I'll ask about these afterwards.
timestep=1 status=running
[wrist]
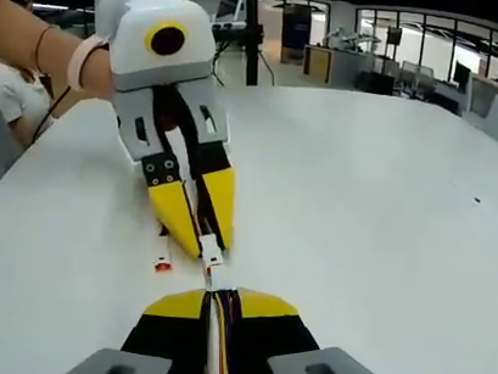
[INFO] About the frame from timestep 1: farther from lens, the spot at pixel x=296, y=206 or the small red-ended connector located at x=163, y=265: the spot at pixel x=296, y=206
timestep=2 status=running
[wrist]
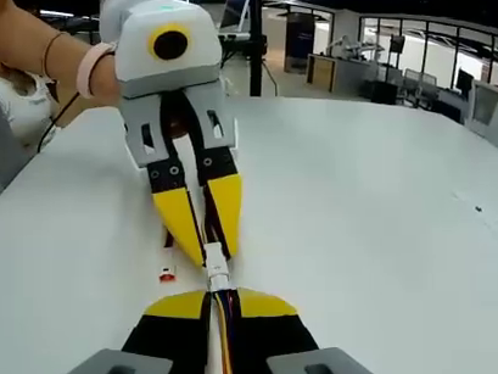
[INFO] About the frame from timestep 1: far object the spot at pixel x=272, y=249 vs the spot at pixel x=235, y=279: the spot at pixel x=272, y=249
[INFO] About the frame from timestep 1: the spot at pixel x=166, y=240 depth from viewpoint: 0.174 meters
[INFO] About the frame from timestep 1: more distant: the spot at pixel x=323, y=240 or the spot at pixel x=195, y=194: the spot at pixel x=195, y=194
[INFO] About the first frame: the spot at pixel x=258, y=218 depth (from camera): 0.204 meters
